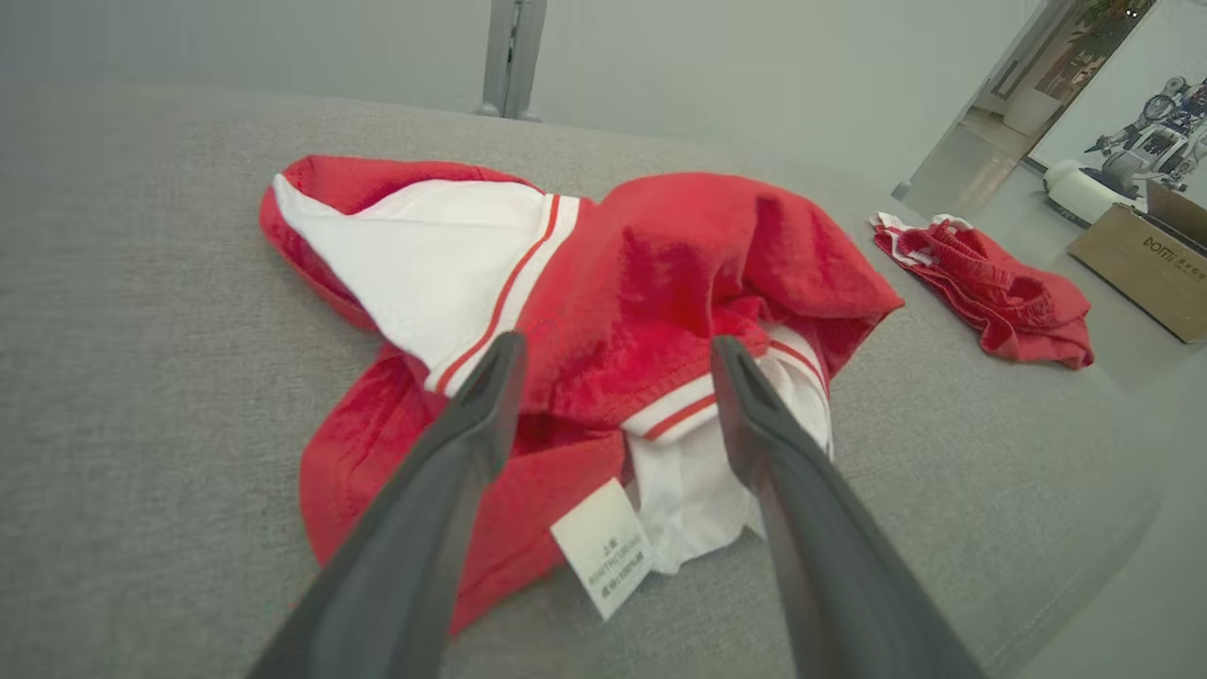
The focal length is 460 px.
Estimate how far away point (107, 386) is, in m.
0.149
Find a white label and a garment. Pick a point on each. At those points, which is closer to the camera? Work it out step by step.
White label: pixel (604, 552), depth ~ 13.9 cm
Garment: pixel (659, 273), depth ~ 16.4 cm
Comparison: 13.9 < 16.4
Closer to the camera: white label
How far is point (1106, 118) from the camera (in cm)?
276.5
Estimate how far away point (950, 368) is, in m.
0.317
